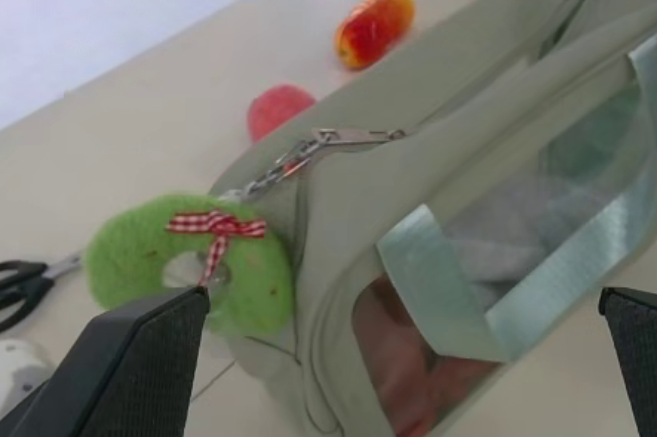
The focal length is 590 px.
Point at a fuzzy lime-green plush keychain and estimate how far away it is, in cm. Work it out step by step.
Pixel: (140, 248)
Opposite edges: (94, 238), (292, 282)
Apparent size = √((292 − 94)² + (282 − 238)²) = 203 px
True size ≈ 6.7 cm
Depth = focal length × true size / apparent size = 590 × 6.7 / 203 = 19.5 cm
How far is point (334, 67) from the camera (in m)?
0.543
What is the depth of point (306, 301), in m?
0.195
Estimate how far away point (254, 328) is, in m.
0.205
